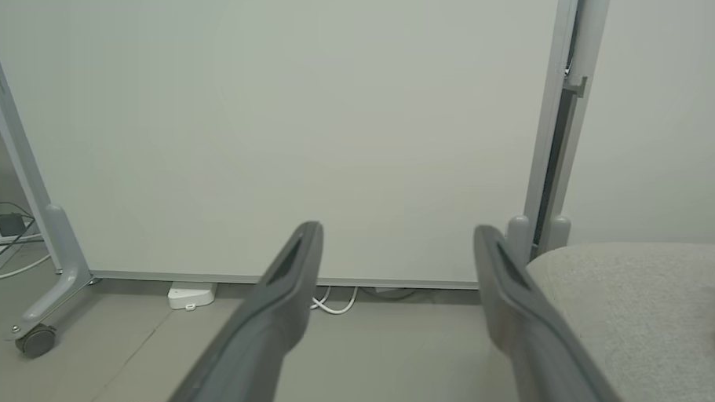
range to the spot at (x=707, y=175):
62 cm
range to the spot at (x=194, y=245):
85 cm
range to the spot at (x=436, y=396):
64 cm
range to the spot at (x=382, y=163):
71 cm
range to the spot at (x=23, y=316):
79 cm
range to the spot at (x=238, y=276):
87 cm
